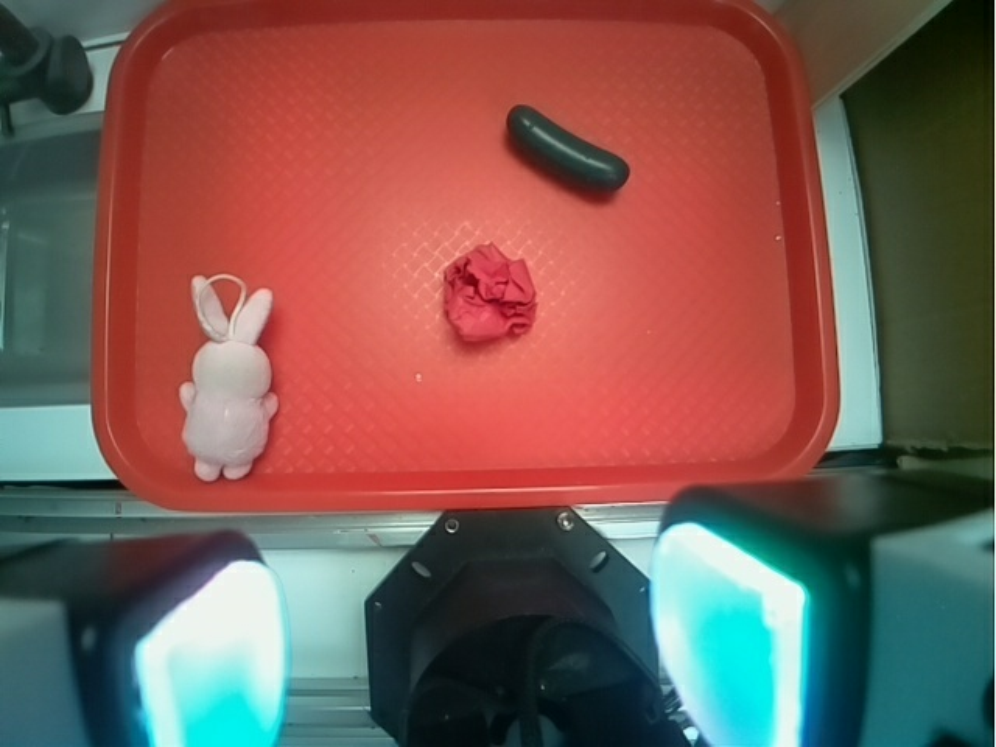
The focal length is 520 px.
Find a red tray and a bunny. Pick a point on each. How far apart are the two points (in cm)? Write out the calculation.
Red tray: pixel (701, 389), depth ≈ 28.8 cm
Bunny: pixel (229, 389), depth ≈ 24.9 cm
Gap across the image ≈ 24.9 cm
Depth gap = 28.8 − 24.9 = 3.9 cm
Straight-line distance = √(gap across the image² + depth gap²) = √(24.9² + 3.9²) = 25.2 cm
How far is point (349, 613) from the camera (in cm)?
27.8
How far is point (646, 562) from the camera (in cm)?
28.1
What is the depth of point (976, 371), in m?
0.24
